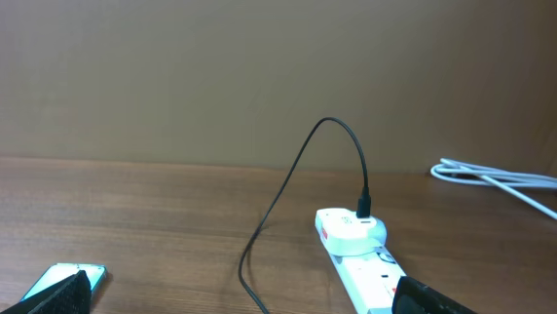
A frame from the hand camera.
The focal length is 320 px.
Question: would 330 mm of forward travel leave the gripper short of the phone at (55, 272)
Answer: Nope

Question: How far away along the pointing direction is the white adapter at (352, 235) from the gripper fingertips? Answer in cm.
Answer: 21.8 cm

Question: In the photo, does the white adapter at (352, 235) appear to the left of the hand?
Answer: Nope

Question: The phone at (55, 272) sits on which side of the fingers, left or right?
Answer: Left

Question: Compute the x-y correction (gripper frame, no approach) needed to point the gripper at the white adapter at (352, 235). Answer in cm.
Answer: 12.1 cm to the right, 13.5 cm down

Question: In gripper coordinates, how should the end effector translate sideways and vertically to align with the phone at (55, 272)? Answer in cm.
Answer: 21.1 cm to the left, 17.6 cm down

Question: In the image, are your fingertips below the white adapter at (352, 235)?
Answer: Yep

